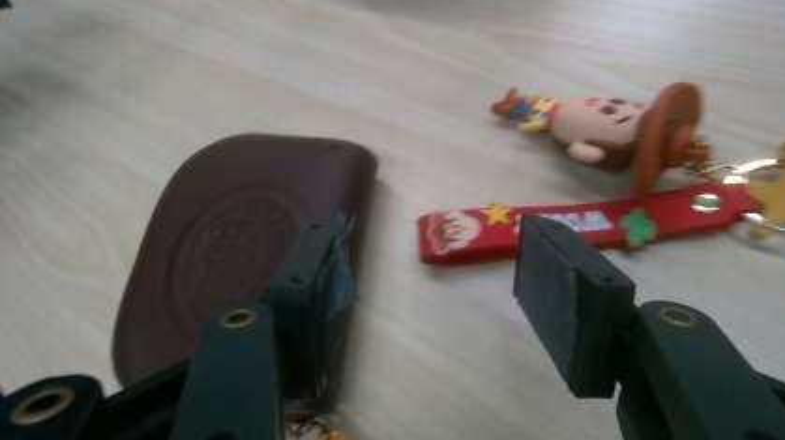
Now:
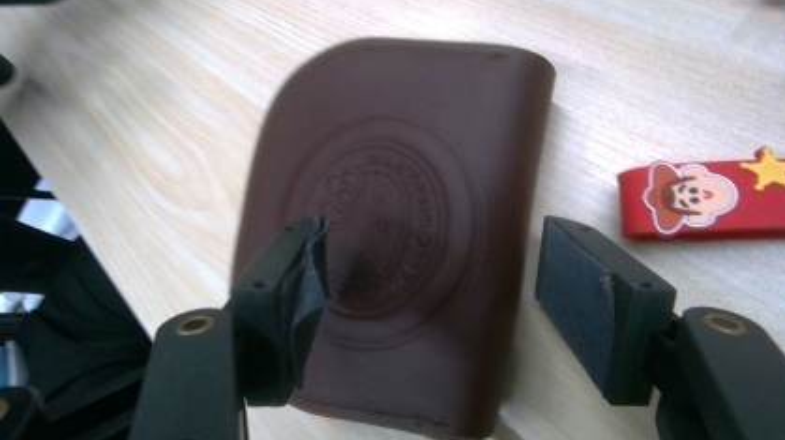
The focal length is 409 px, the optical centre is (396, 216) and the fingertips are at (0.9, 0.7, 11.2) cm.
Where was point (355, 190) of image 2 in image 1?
[233, 236]
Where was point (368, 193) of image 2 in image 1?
[242, 237]
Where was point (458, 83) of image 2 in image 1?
[309, 162]
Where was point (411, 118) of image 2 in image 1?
[276, 184]
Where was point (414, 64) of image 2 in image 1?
[281, 149]
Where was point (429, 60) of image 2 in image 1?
[291, 147]
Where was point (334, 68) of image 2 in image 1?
[224, 152]
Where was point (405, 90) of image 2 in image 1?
[273, 166]
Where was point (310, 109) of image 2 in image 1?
[201, 179]
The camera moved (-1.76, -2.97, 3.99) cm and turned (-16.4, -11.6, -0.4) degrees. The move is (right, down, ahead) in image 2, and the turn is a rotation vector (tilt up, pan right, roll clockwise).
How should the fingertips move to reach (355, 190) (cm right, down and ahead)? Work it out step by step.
In image 1: (233, 236)
Lens distortion: small
With the camera's turn undone = (233, 236) rotated by (16.4, 11.6, 0.4) degrees = (321, 118)
Parallax in y = 118 - 190 = -72 px
Pixels from centre = 118 - 216 = -98 px
Depth = (focal length × move down - pixels from centre × move ahead) / parallax = (409 × (-2.97) - (-98) × 3.99) / (-72) = (-1214.73 - (-391.02)) / (-72) = -823.71 / (-72) = 11.4 cm
Right of the camera = (x - centre x) × depth / focal length = (355 - 396) × 11.4 / 409 = -1.1 cm
Down from the camera = (y - centre y) × depth / focal length = (190 - 216) × 11.4 / 409 = -0.7 cm
Offset = (right, down, depth) - fingertips = (-1.1, -0.7, 11.4) - (0.9, 0.7, 11.2) = (-2.0, -1.4, 0.2) cm
If I closed now, would that point be between the fingertips? maybe
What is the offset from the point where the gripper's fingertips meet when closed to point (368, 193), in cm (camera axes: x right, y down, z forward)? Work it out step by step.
In image 1: (242, 237)
Lens distortion: small
With the camera's turn undone = (242, 237) rotated by (16.4, 11.6, 0.4) degrees = (329, 119)
Parallax in y = 119 - 193 = -74 px
Pixels from centre = 119 - 216 = -97 px
Depth = (focal length × move down - pixels from centre × move ahead) / parallax = (409 × (-2.97) - (-97) × 3.99) / (-74) = (-1214.73 - (-387.03)) / (-74) = -827.7 / (-74) = 11.2 cm
Right of the camera = (x - centre x) × depth / focal length = (368 - 396) × 11.2 / 409 = -0.8 cm
Down from the camera = (y - centre y) × depth / focal length = (193 - 216) × 11.2 / 409 = -0.6 cm
Offset = (right, down, depth) - fingertips = (-0.8, -0.6, 11.2) - (0.9, 0.7, 11.2) = (-1.7, -1.3, 0.0) cm
If I closed now, would that point be between the fingertips? maybe
